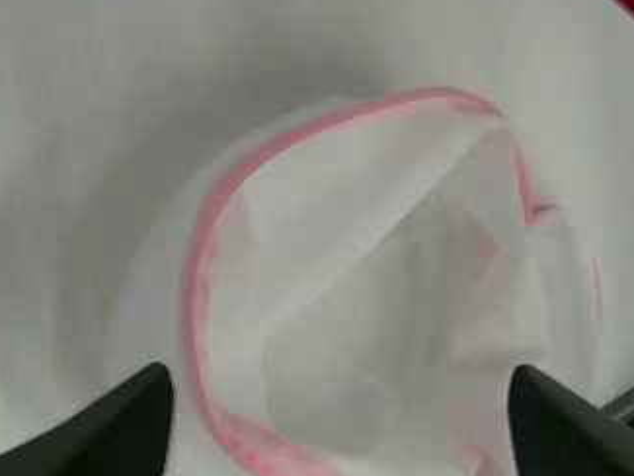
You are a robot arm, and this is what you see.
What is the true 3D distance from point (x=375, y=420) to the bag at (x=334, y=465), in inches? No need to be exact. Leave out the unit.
5
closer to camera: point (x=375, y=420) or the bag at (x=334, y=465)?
bag at (x=334, y=465)
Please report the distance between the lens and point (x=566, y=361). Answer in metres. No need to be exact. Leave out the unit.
0.42
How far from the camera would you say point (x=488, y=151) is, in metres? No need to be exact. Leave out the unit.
0.28
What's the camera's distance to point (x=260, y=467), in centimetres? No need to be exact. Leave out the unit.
21
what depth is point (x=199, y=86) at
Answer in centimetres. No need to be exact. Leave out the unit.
27
